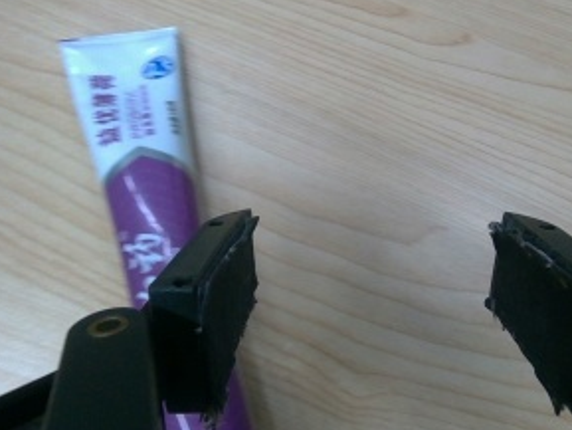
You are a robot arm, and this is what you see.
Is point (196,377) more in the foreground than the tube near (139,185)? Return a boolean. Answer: True
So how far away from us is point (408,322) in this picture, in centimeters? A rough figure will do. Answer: It's roughly 16 centimeters from the lens.
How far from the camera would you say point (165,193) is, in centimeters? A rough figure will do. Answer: Close to 16 centimeters.
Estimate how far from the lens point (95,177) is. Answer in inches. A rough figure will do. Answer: I'd estimate 7 inches.
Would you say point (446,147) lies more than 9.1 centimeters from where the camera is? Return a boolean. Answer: True
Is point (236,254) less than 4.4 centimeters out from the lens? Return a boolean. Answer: False
